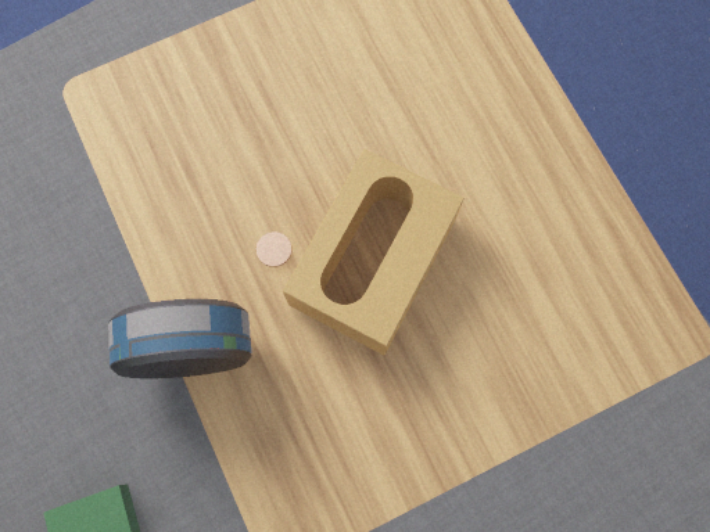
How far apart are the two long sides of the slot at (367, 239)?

31 millimeters

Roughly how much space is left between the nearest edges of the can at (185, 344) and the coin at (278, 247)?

46 millimeters

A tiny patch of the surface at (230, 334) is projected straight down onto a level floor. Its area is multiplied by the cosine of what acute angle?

56°

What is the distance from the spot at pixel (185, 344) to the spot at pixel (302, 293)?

84 millimeters

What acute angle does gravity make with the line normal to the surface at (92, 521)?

0°

